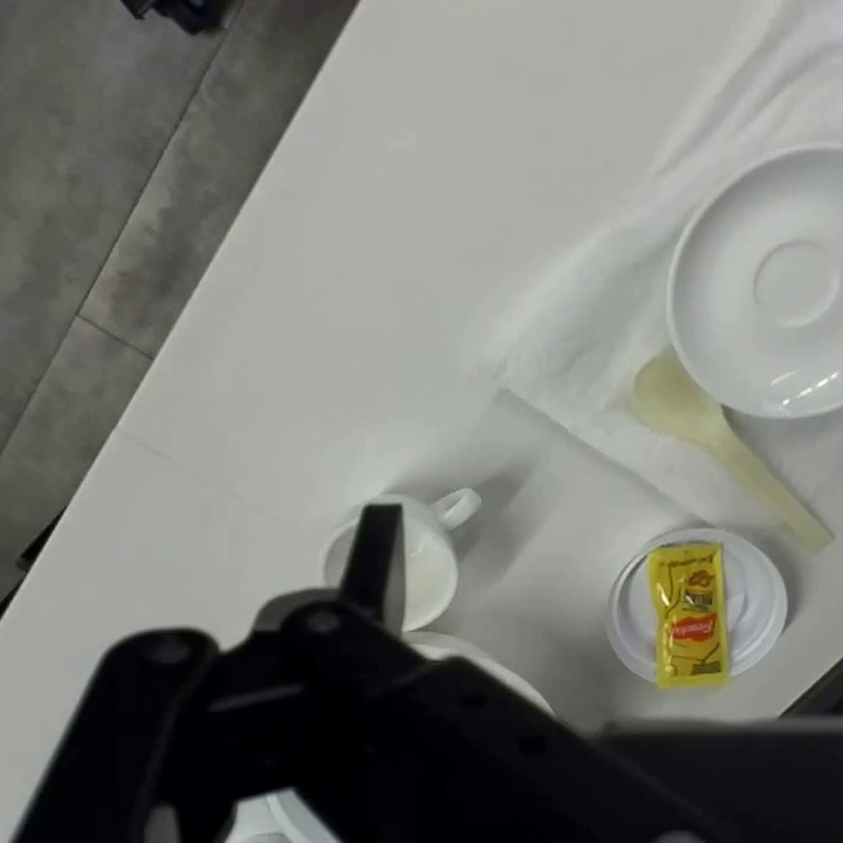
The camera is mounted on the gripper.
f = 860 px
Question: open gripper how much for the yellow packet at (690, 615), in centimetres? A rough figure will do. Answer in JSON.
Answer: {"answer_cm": 4}

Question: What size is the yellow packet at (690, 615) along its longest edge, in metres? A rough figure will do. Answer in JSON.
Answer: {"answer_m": 0.08}

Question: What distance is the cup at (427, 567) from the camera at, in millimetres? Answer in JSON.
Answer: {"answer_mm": 414}

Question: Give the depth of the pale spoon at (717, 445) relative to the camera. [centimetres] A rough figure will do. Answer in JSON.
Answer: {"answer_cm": 41}

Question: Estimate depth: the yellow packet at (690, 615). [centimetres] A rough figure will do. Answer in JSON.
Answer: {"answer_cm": 44}

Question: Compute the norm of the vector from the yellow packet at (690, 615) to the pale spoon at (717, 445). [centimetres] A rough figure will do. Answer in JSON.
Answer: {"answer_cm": 9}

